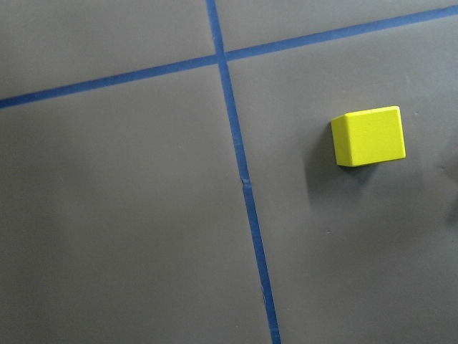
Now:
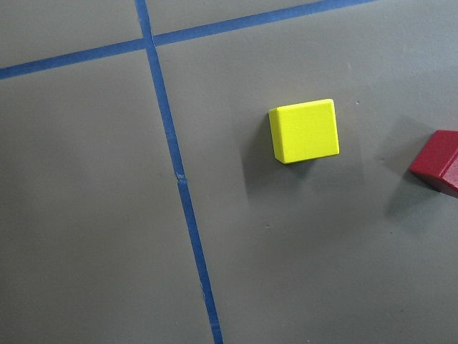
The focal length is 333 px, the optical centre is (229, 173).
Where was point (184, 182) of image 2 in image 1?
[249, 186]
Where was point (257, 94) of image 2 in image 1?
[319, 105]
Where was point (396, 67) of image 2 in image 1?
[453, 79]
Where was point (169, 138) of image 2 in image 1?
[236, 145]
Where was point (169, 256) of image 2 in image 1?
[232, 258]
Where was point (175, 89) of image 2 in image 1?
[243, 99]
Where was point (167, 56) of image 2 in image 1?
[237, 70]
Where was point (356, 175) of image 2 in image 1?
[416, 182]
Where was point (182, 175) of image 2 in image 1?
[247, 180]
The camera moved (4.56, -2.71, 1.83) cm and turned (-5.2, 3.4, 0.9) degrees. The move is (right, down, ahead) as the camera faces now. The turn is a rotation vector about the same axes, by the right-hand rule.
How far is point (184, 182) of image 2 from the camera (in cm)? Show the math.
Match in image 1: (249, 186)
Lens distortion: small
Without the rotation = (249, 186) rotated by (5.2, -3.4, -0.9) degrees = (229, 156)
Disparity in x = 229 - 184 = 45 px
Pixels from centre = 229 - 229 = 0 px
Depth = (focal length · move right - pixels from centre · move ahead) / disparity = (333 · 4.56 - 0 · 1.83) / 45 = (1518.48 - 0) / 45 = 1518.48 / 45 = 33.7 cm
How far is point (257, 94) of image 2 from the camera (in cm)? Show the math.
Match in image 1: (319, 105)
Lens distortion: small
Without the rotation = (319, 105) rotated by (5.2, -3.4, -0.9) degrees = (299, 73)
Disparity in x = 299 - 257 = 42 px
Pixels from centre = 299 - 229 = 70 px
Depth = (focal length · move right - pixels from centre · move ahead) / disparity = (333 · 4.56 - 70 · 1.83) / 42 = (1518.48 - 128.1) / 42 = 1390.38 / 42 = 33.1 cm
